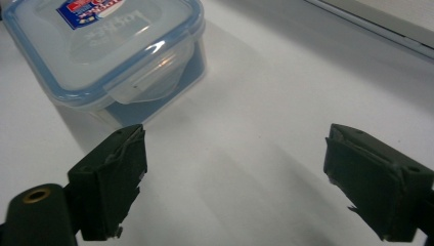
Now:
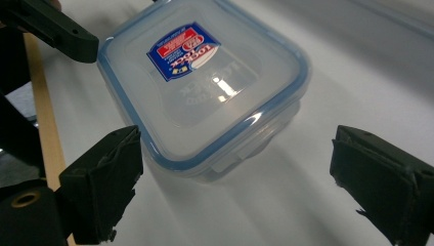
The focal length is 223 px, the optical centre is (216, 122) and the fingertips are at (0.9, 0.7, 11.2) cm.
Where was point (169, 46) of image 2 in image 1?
[79, 2]
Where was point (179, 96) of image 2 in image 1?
[83, 40]
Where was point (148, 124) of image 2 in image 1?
[51, 66]
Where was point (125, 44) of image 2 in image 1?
[35, 3]
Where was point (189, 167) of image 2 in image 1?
[84, 92]
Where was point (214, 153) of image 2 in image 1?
[112, 80]
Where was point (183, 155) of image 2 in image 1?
[82, 85]
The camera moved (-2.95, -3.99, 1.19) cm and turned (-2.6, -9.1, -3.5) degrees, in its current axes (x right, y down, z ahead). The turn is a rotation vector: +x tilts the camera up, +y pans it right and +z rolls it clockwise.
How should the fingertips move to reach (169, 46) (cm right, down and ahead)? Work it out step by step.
In image 1: (79, 2)
Lens distortion: small
Corrected for the turn = (79, 2) rotated by (2.6, 9.1, 3.5) degrees = (128, -8)
Shift in y = -8 - 46 = -54 px
Pixels from centre = -8 - 122 = -130 px
Depth = (focal length × move down - pixels from centre × move ahead) / shift = (223 × (-3.99) - (-130) × 1.19) / (-54) = (-889.77 - (-154.7)) / (-54) = -735.07 / (-54) = 13.6 cm
Right of the camera = (x - centre x) × depth / focal length = (169 - 216) × 13.6 / 223 = -2.9 cm
Down from the camera = (y - centre y) × depth / focal length = (46 - 122) × 13.6 / 223 = -4.6 cm
Offset = (right, down, depth) - fingertips = (-2.9, -4.6, 13.6) - (0.9, 0.7, 11.2) = (-3.8, -5.3, 2.4) cm
Between the fingers? no
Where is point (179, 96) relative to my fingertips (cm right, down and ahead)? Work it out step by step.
In image 1: (83, 40)
Lens distortion: small
Corrected for the turn = (83, 40) rotated by (2.6, 9.1, 3.5) degrees = (130, 28)
Shift in y = 28 - 96 = -68 px
Pixels from centre = 28 - 122 = -94 px
Depth = (focal length × move down - pixels from centre × move ahead) / shift = (223 × (-3.99) - (-94) × 1.19) / (-68) = (-889.77 - (-111.86)) / (-68) = -777.91 / (-68) = 11.4 cm
Right of the camera = (x - centre x) × depth / focal length = (179 - 216) × 11.4 / 223 = -1.9 cm
Down from the camera = (y - centre y) × depth / focal length = (96 - 122) × 11.4 / 223 = -1.3 cm
Offset = (right, down, depth) - fingertips = (-1.9, -1.3, 11.4) - (0.9, 0.7, 11.2) = (-2.8, -2.0, 0.2) cm
Between the fingers? no
